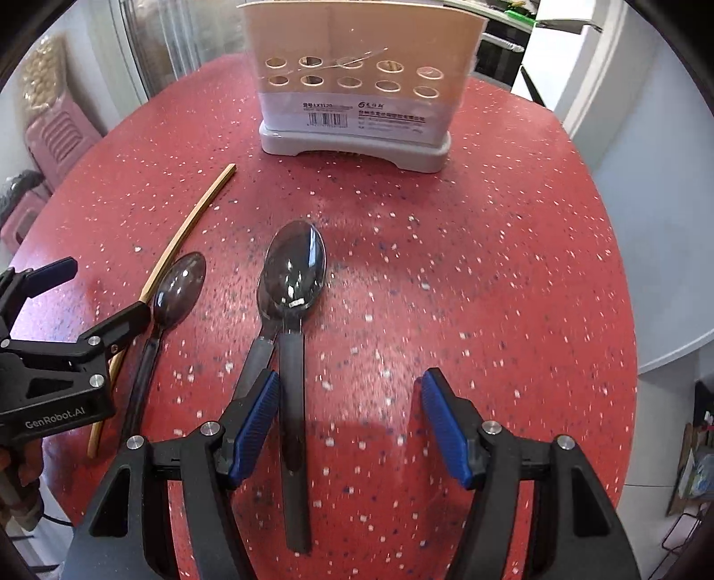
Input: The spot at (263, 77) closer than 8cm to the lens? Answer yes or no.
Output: No
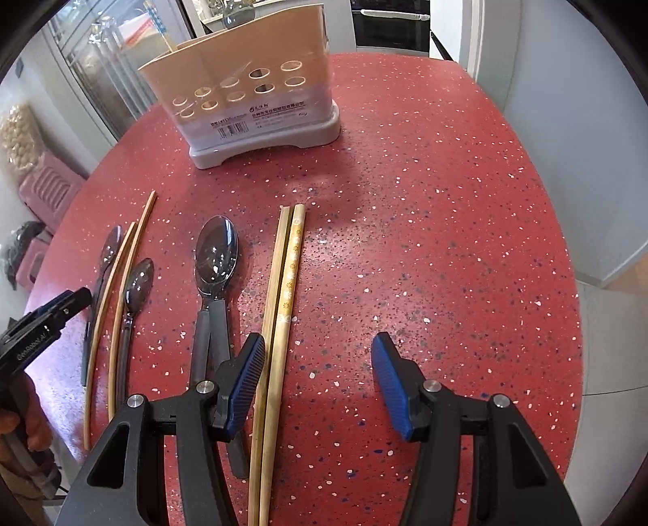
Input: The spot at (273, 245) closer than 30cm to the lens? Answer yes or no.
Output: Yes
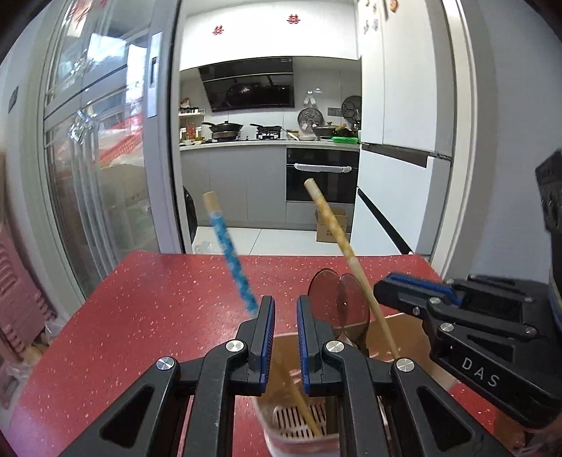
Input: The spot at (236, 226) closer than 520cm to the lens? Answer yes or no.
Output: Yes
